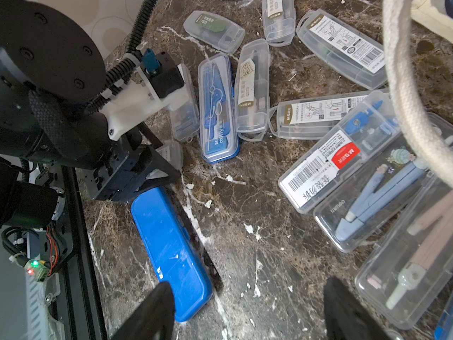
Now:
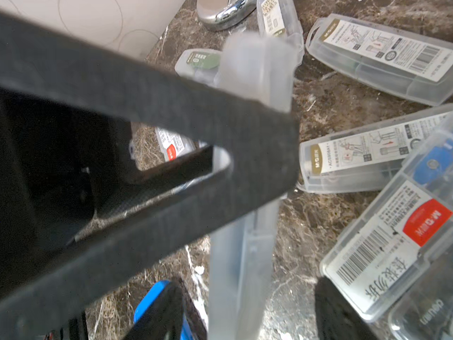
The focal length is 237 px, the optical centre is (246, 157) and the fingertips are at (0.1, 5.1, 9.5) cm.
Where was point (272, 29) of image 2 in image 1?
[272, 10]
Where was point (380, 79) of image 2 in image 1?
[341, 65]
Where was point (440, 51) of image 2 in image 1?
[381, 53]
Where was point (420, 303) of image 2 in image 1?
[333, 202]
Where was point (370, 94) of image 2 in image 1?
[334, 76]
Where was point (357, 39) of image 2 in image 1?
[332, 33]
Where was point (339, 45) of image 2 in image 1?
[319, 35]
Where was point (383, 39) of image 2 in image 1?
[349, 37]
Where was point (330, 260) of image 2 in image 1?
[285, 176]
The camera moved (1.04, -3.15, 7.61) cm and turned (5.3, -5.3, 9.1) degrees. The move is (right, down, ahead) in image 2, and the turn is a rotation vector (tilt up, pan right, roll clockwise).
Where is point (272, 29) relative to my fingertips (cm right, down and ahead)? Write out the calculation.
In image 1: (272, 10)
Lens distortion: small
With the camera's turn undone = (272, 10) rotated by (-5.3, 5.3, -9.1) degrees = (271, 34)
Parallax in y = 34 - 29 = 5 px, too small to triangulate
Depth by eye ≈ 27.1 cm
Right of the camera ≈ 2.9 cm
Down from the camera ≈ -13.6 cm
Offset = (right, down, depth) - fingertips = (2.9, -13.6, 27.1) - (0.1, 5.1, 9.5) = (2.8, -18.7, 17.6) cm
Between the fingers? no
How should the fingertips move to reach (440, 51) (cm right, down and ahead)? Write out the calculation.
In image 1: (381, 53)
Lens distortion: small
With the camera's turn undone = (381, 53) rotated by (-5.3, 5.3, -9.1) degrees = (388, 52)
Parallax in x = 388 - 440 = -52 px
Pixels from centre = 388 - 246 = 142 px
Depth = (focal length * move right - pixels from centre * move ahead) / parallax = (237 * 1.04 - 142 * 7.61) / (-52) = (246.48 - 1080.62) / (-52) = -834.14 / (-52) = 16.0 cm
Right of the camera ≈ 13.1 cm
Down from the camera ≈ -6.7 cm
Offset = (right, down, depth) - fingertips = (13.1, -6.7, 16.0) - (0.1, 5.1, 9.5) = (13.0, -11.8, 6.5) cm
Between the fingers? no
